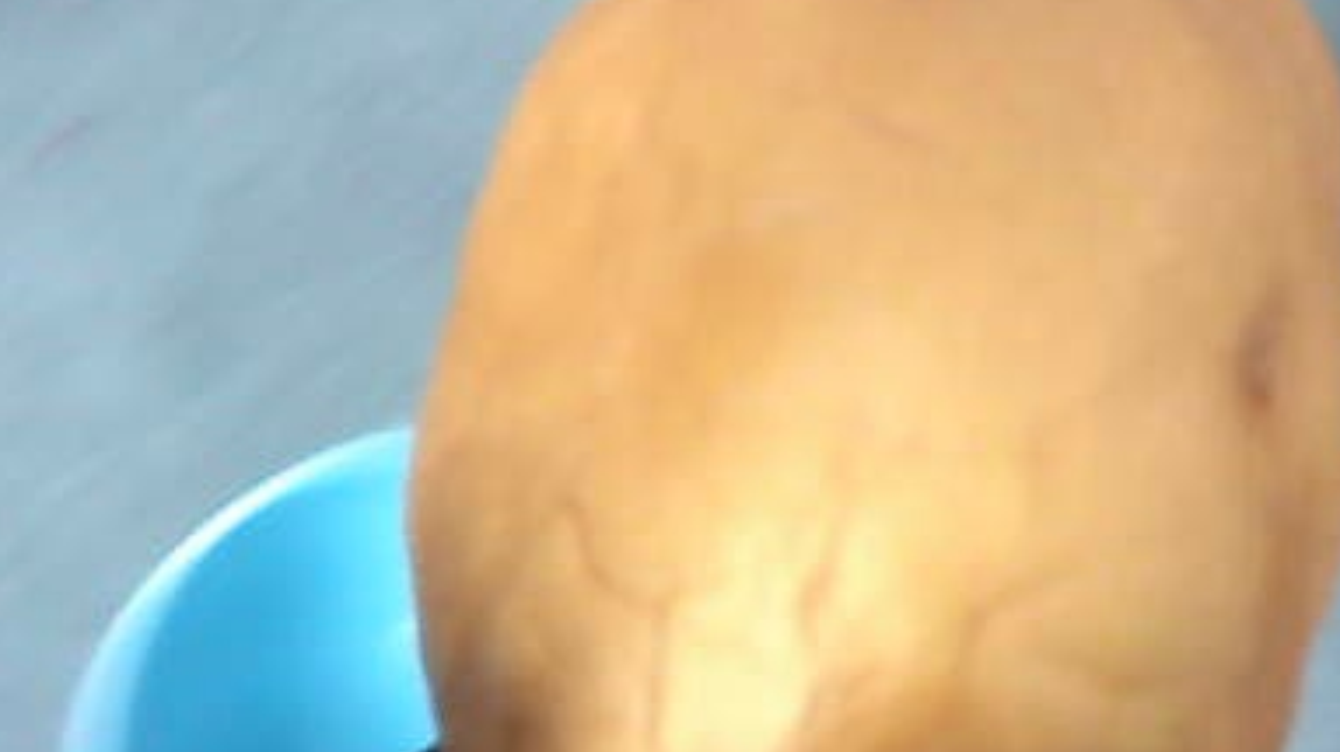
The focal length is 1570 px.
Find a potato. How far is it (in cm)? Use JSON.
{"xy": [893, 431], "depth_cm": 8.2}
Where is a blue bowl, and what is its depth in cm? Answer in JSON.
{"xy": [253, 694], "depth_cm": 25.7}
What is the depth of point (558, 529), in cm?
8.6
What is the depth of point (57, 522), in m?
0.284
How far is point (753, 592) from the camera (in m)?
0.081
